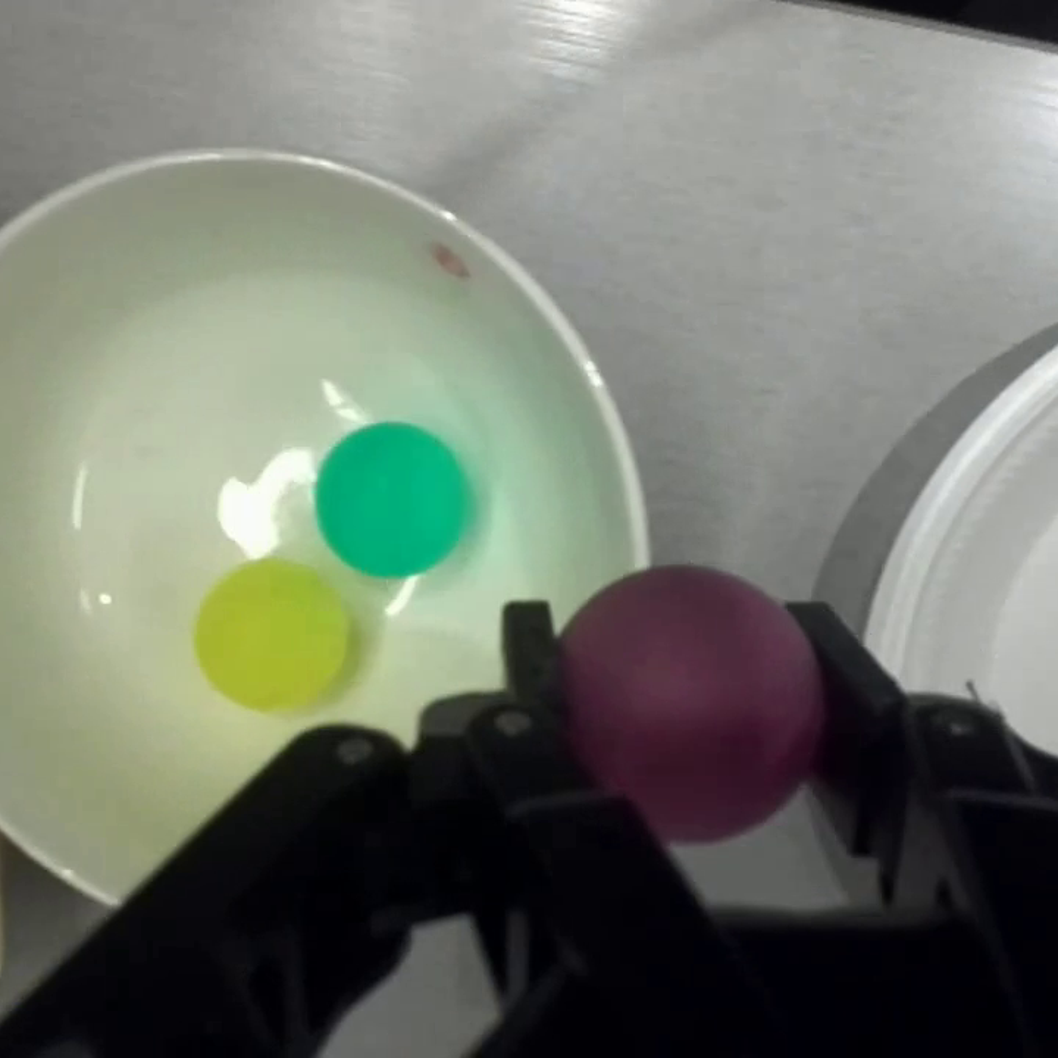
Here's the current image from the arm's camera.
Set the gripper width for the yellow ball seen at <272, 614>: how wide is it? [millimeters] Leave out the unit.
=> 41
